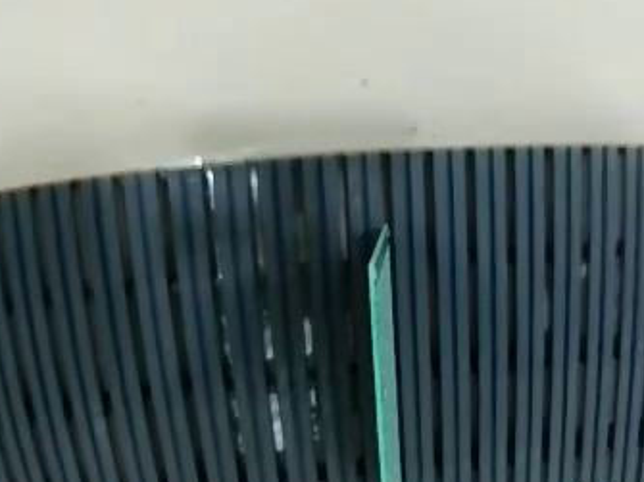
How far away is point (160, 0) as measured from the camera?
25.2cm

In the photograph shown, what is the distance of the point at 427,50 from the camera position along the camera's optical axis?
0.869 ft

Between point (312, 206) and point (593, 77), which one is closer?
point (312, 206)

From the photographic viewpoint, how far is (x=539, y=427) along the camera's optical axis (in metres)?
0.270

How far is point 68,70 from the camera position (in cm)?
25.2

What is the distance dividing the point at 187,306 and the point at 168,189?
1.67 inches

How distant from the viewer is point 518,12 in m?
0.265

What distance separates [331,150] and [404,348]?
8.0 centimetres

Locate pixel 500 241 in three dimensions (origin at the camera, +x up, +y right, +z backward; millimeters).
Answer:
(1, 67, -257)

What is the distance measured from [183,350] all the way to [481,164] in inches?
5.11

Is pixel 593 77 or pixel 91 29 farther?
pixel 593 77

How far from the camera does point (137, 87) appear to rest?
10.08 inches

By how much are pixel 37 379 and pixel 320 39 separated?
0.166 meters

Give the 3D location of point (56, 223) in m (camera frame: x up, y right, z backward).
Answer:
(0.008, -0.096, -0.241)

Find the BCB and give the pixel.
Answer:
(381, 411)

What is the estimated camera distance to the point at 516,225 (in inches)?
10.13

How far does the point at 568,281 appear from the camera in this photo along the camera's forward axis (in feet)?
0.865
